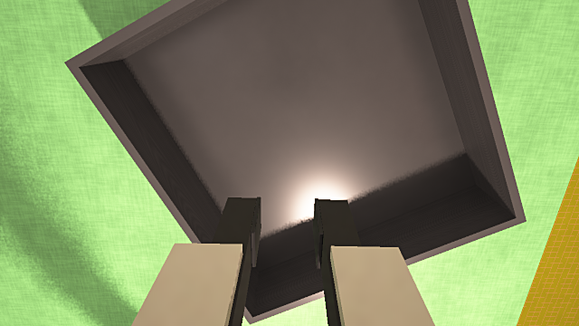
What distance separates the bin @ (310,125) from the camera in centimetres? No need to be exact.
It's roughly 34 cm from the lens.
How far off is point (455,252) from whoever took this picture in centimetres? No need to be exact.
Roughly 40 cm.
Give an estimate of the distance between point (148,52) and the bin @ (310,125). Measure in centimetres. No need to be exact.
Straight line: 17 cm.
